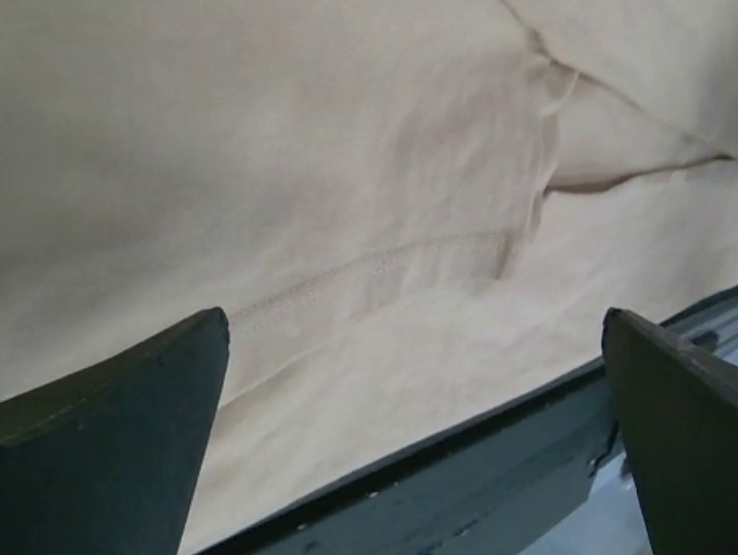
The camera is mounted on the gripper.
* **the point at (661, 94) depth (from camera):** 33 centimeters
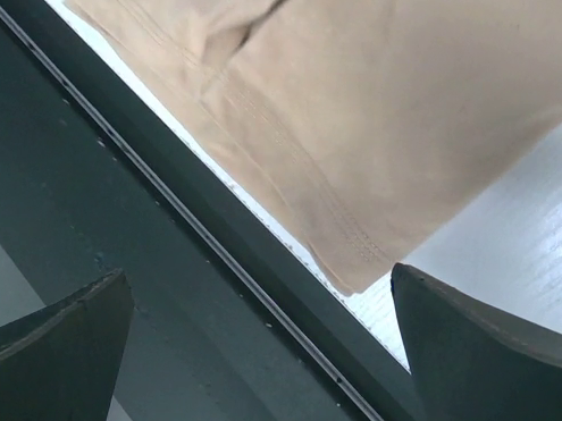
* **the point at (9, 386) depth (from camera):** 8 centimeters
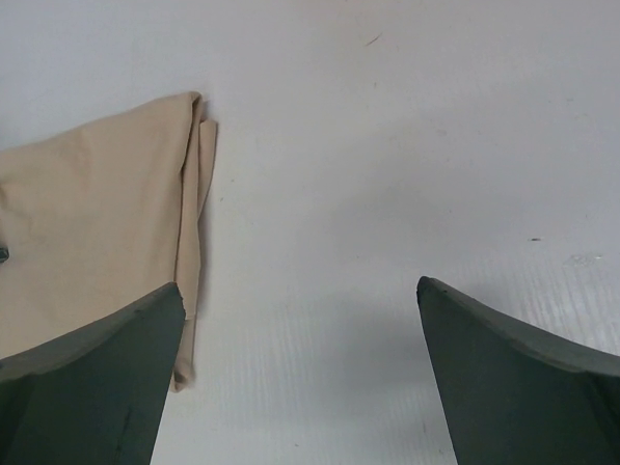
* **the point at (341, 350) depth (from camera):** 26 centimeters
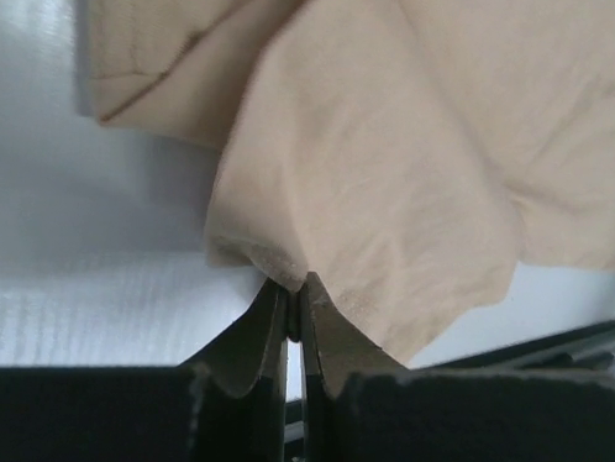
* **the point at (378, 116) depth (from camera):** 16 centimeters
